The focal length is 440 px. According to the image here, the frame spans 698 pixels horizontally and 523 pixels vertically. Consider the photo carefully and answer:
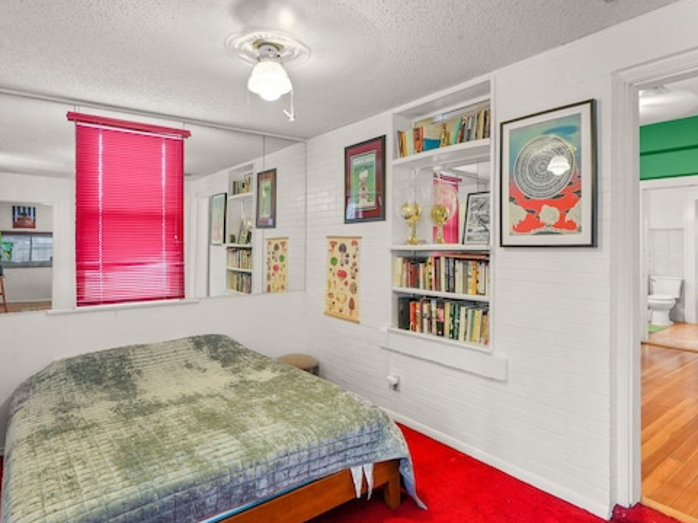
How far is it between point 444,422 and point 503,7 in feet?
8.34

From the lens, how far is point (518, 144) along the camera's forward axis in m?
2.55

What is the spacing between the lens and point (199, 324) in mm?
3821

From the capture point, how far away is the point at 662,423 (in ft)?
10.6

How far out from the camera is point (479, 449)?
2.85 m

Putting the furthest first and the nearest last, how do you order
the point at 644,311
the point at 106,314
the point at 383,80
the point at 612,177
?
the point at 644,311
the point at 106,314
the point at 383,80
the point at 612,177

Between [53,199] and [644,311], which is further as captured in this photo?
[644,311]

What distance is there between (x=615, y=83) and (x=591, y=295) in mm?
1077

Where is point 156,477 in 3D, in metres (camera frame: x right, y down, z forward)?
(-0.75, 0.84, 1.74)

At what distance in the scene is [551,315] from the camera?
2442mm

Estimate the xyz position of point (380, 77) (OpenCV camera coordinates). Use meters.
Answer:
(0.20, -1.17, 2.83)

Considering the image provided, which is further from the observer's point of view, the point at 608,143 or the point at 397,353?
the point at 397,353

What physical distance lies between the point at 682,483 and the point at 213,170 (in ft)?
13.4

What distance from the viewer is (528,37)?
7.47 feet

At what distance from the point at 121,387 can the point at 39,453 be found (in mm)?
834

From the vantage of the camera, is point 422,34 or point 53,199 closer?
point 422,34

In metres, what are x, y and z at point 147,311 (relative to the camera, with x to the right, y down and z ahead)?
(-1.60, 0.40, 3.58)

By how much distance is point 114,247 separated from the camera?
3.48 m

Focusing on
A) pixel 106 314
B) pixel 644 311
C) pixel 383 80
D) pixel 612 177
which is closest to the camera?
pixel 612 177

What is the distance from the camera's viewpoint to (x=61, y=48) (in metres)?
2.45

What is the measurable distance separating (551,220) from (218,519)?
2176 mm

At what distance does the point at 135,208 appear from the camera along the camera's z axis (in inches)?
141

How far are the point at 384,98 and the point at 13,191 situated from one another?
2.67 metres
